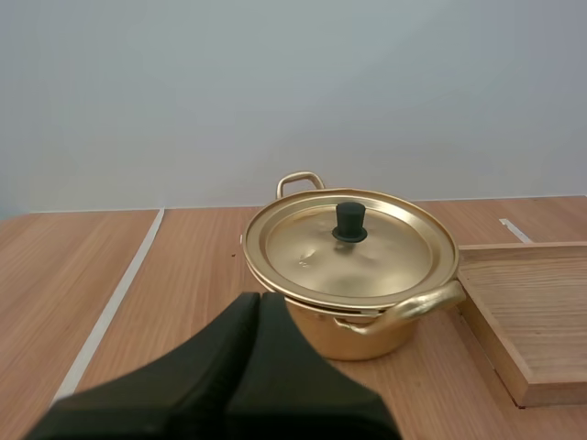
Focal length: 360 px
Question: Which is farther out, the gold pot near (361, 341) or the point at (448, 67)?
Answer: The point at (448, 67)

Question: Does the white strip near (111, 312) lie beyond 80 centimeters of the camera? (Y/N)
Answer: N

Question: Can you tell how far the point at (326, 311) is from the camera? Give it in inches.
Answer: 9.0 inches

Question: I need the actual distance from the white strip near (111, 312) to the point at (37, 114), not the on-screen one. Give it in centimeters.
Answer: 27.2 centimeters

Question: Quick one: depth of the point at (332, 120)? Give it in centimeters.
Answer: 45.0 centimeters

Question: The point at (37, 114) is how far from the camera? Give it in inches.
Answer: 16.7 inches

